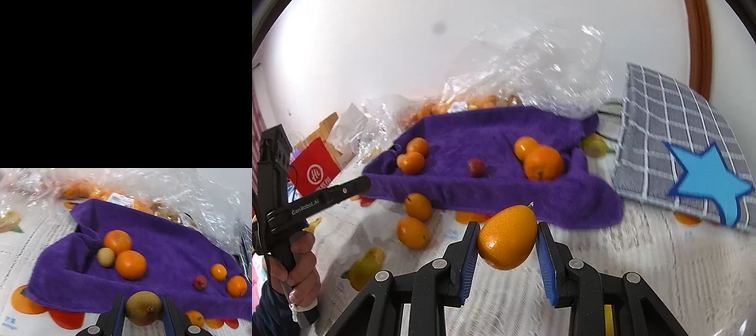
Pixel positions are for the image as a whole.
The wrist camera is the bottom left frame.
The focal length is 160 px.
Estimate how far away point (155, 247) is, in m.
0.300
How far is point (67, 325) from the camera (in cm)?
13.3
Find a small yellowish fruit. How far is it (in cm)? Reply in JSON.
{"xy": [106, 256], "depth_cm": 20.0}
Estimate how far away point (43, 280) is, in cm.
13.6
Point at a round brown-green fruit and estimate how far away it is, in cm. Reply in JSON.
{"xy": [143, 310], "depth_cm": 10.5}
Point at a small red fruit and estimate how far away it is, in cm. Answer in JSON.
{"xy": [199, 283], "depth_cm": 24.0}
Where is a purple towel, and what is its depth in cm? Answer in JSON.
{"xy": [172, 245], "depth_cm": 33.1}
